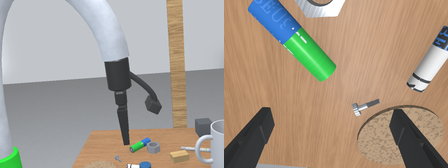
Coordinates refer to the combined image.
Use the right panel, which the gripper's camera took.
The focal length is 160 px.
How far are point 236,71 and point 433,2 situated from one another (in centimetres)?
15.7

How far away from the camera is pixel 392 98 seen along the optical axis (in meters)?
0.148

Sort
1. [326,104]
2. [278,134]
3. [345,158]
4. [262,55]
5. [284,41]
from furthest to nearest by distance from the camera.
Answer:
[345,158], [278,134], [326,104], [262,55], [284,41]

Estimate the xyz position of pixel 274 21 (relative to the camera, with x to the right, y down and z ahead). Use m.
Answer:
(-0.037, -0.038, 0.095)

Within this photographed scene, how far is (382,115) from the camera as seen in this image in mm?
153

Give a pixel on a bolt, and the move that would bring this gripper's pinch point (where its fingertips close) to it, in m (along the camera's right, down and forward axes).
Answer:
[364,106], offset (0.028, 0.001, 0.048)

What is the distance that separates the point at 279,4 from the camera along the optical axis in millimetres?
97

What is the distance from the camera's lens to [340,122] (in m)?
0.164

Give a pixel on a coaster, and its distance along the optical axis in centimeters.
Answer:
(381,137), 17.0 centimeters

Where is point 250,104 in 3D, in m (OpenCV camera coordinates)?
(-0.082, 0.020, 0.151)

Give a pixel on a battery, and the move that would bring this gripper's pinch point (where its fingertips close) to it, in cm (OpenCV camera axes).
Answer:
(292, 37), offset (-2.5, -4.9, 0.6)

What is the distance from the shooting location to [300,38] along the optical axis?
10.2 centimetres

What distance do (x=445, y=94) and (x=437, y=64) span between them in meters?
0.048

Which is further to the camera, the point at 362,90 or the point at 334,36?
the point at 362,90

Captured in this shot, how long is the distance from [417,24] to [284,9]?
0.302ft

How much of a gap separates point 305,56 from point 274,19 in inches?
1.13

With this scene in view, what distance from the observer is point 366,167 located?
206 millimetres

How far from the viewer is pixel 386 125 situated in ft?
0.527

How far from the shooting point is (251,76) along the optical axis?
0.135 meters

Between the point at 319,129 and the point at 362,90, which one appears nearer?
the point at 362,90
